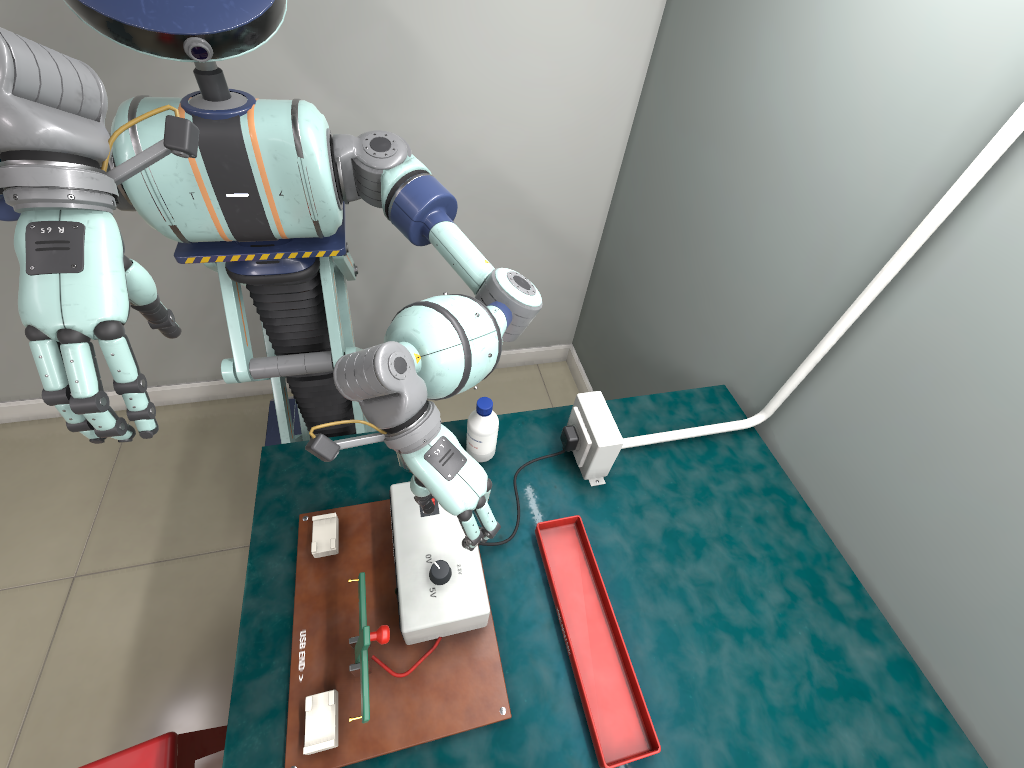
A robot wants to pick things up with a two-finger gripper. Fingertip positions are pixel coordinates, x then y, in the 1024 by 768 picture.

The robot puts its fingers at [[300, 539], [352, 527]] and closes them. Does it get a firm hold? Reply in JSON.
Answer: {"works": true}

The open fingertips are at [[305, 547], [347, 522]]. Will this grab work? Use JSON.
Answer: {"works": true}

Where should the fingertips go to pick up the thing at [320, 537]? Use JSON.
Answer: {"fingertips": [[307, 540], [344, 534]]}

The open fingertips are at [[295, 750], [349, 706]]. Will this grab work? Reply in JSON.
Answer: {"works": true}

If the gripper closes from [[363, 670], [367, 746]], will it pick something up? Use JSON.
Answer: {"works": false, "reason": "misses"}

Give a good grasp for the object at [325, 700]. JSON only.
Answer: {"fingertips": [[299, 727], [347, 715]]}

